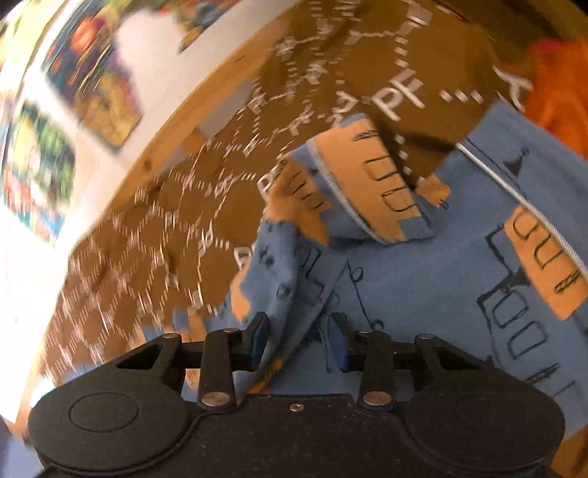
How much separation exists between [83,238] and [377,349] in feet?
2.22

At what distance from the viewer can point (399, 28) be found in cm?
13.2

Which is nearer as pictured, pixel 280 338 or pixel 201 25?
pixel 280 338

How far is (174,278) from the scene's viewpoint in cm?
33.3

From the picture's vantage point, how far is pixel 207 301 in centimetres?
27.0

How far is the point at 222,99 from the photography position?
1.401ft

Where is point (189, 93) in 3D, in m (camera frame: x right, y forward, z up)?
(-0.223, 0.462, 0.327)

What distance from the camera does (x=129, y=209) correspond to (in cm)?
47.2

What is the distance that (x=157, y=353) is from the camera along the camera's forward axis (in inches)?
3.00

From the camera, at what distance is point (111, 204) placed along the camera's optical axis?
53.3 centimetres

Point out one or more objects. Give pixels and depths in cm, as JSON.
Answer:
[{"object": "pants", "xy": [423, 294], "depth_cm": 11.9}]

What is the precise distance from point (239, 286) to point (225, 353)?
4.66 inches

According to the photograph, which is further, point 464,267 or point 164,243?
point 164,243

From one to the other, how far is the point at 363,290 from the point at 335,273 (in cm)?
2.7

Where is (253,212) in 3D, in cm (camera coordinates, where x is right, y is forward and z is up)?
(-4.1, 24.9, 3.7)

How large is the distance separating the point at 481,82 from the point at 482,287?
10.2cm

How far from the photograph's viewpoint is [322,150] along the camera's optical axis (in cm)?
13.4
